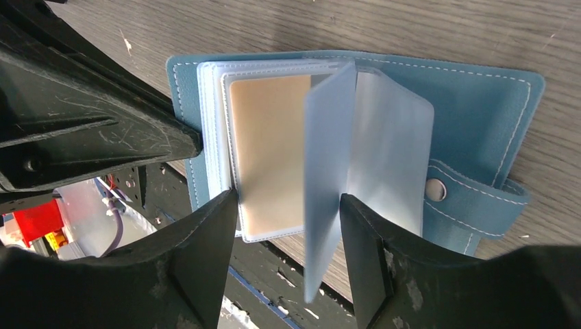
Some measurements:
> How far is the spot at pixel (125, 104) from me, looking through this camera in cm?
12.1cm.
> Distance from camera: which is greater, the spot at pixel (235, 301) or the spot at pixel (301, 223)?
The spot at pixel (235, 301).
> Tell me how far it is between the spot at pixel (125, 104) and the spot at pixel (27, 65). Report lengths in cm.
3.3cm.
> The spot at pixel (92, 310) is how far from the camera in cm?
4.8cm.
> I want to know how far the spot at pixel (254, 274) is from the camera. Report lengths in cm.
26.6cm.
